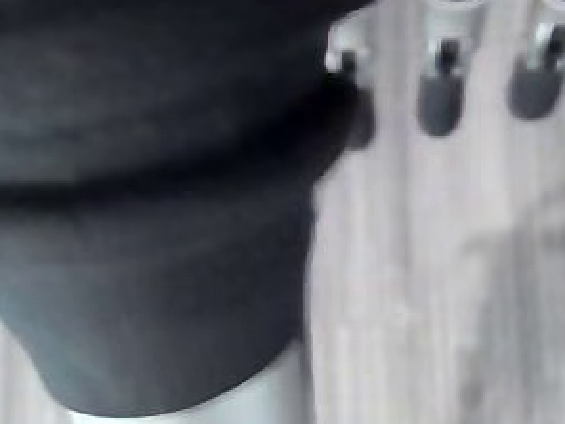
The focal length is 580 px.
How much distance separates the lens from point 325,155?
0.065 m

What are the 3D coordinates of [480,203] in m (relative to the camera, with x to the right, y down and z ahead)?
(0.234, -0.010, 0.661)

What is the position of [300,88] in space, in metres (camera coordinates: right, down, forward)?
(0.002, -0.013, 0.059)

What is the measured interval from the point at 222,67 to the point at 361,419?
2.417 ft

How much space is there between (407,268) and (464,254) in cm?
7.7

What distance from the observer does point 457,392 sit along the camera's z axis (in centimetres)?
65.5

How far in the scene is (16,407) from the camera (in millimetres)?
1168

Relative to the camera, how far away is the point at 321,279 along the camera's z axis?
0.788 meters

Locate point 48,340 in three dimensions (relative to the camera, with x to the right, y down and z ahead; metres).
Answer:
(-0.025, 0.014, 0.070)

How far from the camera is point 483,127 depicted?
66.7 cm

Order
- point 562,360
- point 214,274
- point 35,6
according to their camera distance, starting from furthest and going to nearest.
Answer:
point 562,360, point 214,274, point 35,6

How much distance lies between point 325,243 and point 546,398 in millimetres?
337

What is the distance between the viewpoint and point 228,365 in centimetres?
7.4

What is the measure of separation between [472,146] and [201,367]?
0.655m

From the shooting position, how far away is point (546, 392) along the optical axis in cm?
59.5

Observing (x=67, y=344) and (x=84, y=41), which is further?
(x=67, y=344)

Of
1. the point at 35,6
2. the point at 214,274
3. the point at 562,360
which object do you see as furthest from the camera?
the point at 562,360

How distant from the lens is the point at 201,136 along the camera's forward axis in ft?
0.180

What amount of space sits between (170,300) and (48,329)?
0.013 metres

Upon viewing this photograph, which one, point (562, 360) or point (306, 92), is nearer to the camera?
point (306, 92)

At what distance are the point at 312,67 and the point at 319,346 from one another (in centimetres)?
74.6

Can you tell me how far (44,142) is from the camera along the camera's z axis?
0.053m

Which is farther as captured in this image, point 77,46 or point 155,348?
point 155,348
